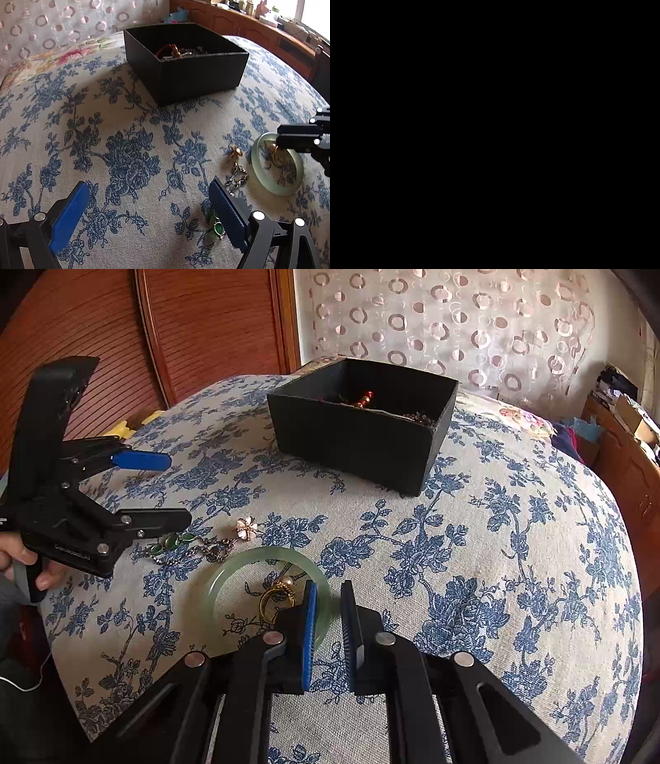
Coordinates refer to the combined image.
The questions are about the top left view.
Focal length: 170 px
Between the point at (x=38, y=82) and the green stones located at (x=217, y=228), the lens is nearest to the green stones located at (x=217, y=228).
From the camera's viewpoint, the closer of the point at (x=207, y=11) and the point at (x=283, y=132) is the point at (x=283, y=132).
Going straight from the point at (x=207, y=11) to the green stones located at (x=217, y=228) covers 187.1 centimetres.
